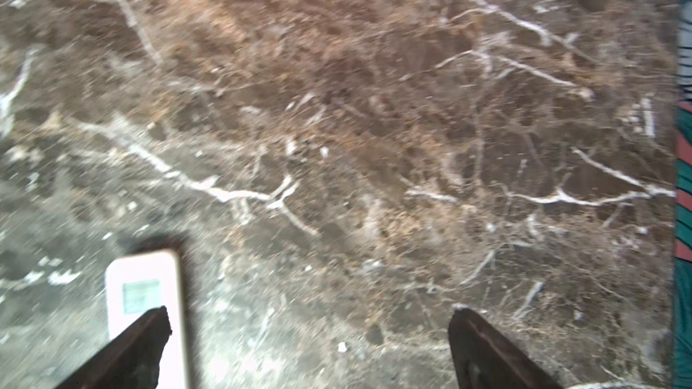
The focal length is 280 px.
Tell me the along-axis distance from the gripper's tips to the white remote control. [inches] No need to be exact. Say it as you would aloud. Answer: Four inches
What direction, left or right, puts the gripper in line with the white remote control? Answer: Left
